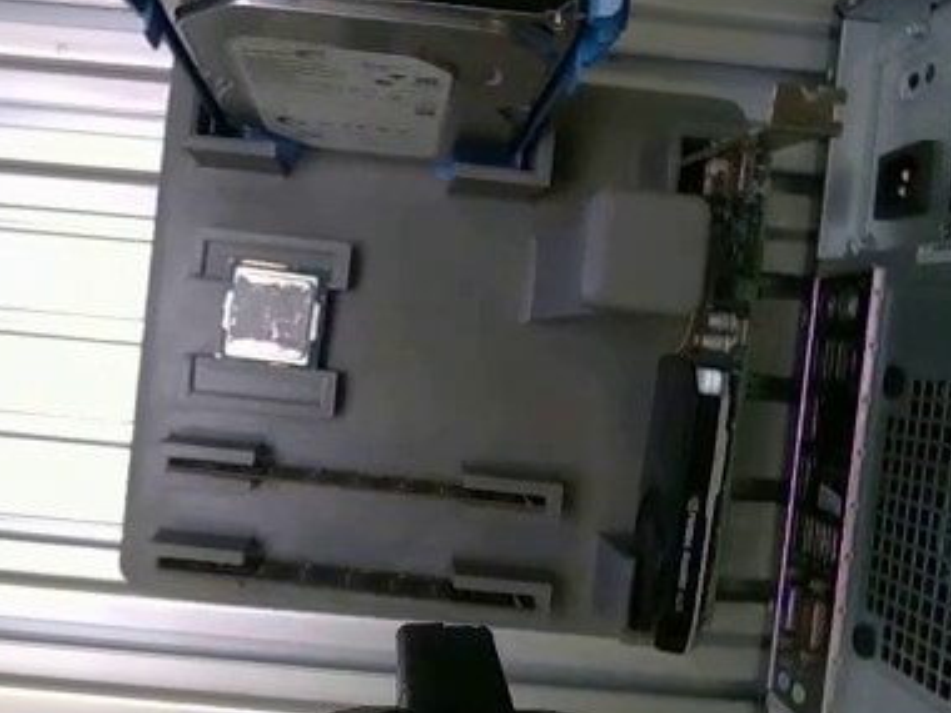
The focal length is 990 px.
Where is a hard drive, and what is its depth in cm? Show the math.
Position in the image: (366, 41)
Edges: (137, 11), (582, 70)
Size in the image = √((582 - 137)² + (70 - 11)²) = 449 px
True size ≈ 11.0 cm
Depth = focal length · true size / size in the image = 990 · 11.0 / 449 = 24.3 cm
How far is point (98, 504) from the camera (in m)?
0.376
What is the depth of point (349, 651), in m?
0.377
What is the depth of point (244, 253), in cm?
35.9
